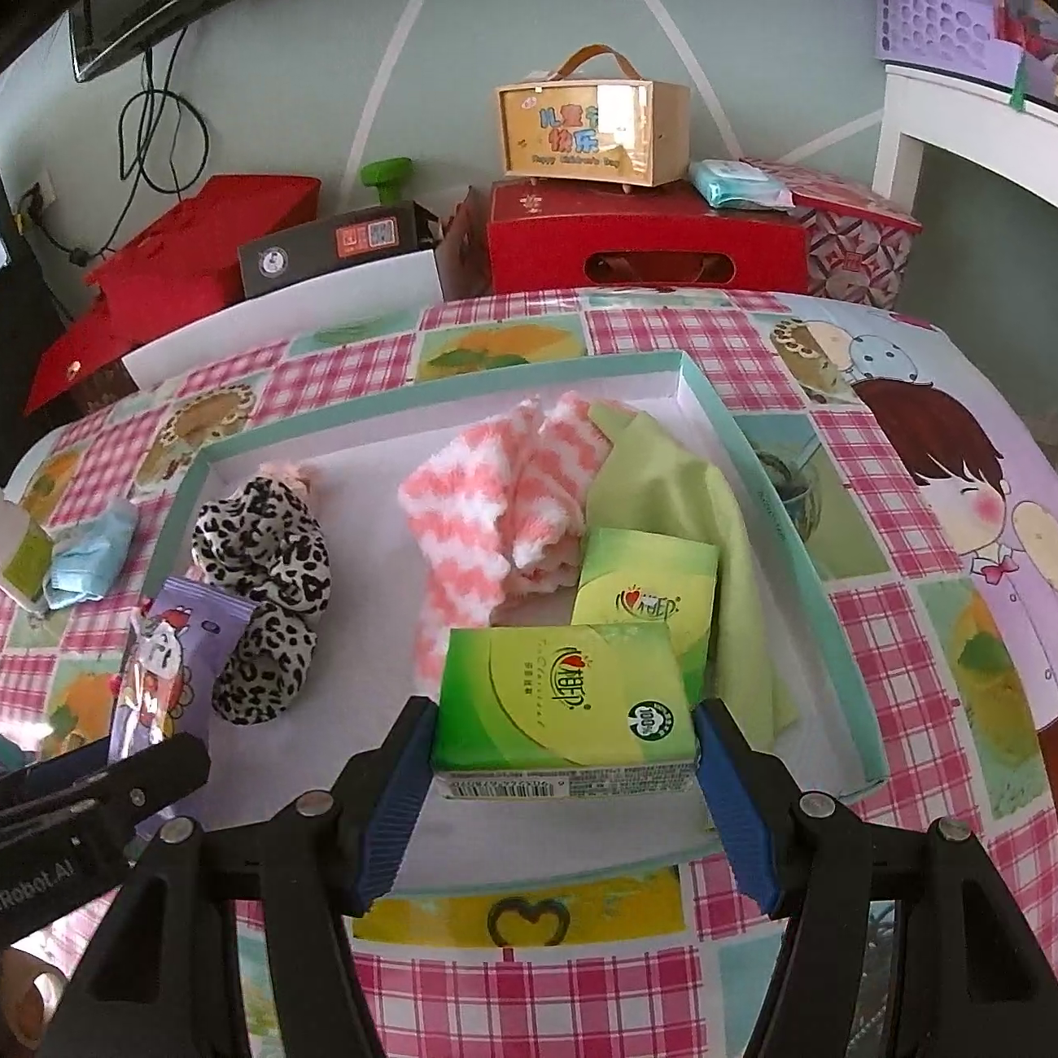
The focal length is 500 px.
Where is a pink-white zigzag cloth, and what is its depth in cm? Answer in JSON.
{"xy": [494, 509], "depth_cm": 16.0}
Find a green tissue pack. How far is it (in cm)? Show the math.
Pixel: (580, 710)
Edge pixels: (439, 715), (688, 707)
Span in pixels = sqrt((688 - 439)**2 + (715 - 707)**2) = 249 px
Actual span ~ 5.8 cm
Depth = focal length * actual span / span in pixels = 500 * 5.8 / 249 = 11.6 cm
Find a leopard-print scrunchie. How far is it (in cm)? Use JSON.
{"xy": [259, 541], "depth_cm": 17.3}
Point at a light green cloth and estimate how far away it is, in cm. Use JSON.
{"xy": [653, 487], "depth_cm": 18.3}
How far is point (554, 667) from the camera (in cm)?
11.9
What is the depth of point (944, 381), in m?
0.27
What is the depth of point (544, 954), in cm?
12.7
